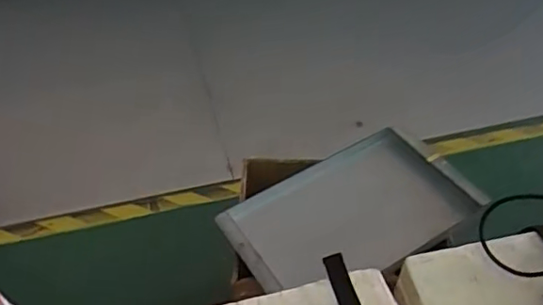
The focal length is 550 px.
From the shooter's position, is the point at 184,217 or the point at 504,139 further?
the point at 504,139

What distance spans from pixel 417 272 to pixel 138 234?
79.5 cm

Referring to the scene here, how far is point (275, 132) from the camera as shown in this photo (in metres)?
1.246

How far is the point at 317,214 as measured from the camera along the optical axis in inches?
35.90

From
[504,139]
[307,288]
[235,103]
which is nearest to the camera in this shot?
[307,288]

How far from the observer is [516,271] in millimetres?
642

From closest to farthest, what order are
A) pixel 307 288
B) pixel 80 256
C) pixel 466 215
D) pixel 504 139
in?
pixel 307 288, pixel 466 215, pixel 80 256, pixel 504 139

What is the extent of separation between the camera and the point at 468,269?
2.133 ft

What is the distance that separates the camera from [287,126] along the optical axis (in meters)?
1.264

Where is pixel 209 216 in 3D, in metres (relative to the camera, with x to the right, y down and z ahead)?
(-0.148, 0.154, 1.302)

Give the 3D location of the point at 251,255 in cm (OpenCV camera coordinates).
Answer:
(-2.9, 15.0, 79.6)

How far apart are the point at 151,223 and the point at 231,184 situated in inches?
8.42

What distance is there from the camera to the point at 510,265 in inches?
25.45

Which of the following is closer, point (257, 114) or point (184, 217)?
point (257, 114)

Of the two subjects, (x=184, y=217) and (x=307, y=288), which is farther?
(x=184, y=217)

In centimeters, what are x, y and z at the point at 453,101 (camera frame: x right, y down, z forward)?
(49.6, -14.0, 149.0)

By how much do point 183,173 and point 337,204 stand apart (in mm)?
556

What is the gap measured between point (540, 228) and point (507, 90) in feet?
3.071

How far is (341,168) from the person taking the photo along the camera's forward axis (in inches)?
36.29

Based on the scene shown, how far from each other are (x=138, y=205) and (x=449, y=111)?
88.1 cm

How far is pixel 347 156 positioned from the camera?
916 mm

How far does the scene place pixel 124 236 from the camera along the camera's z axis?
4.195 ft

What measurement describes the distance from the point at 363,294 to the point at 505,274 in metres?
0.169
